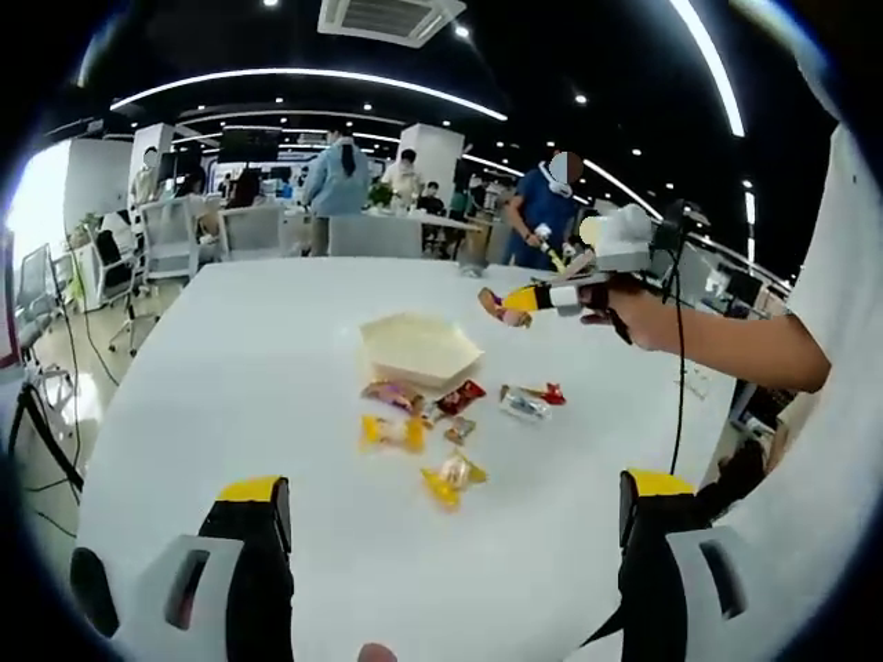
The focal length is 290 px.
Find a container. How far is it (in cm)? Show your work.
Location: (417, 349)
Opposite edges: (362, 336), (477, 369)
Size in the image = √((477 - 362)² + (369 - 336)²) = 120 px
Real size ≈ 20.9 cm
Depth = focal length · real size / size in the image = 290 · 20.9 / 120 = 50.5 cm
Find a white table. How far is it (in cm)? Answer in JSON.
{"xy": [247, 357], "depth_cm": 40.1}
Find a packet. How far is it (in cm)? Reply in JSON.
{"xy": [493, 304], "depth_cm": 36.6}
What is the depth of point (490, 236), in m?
4.51
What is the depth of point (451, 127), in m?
4.70
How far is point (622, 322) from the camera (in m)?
0.31
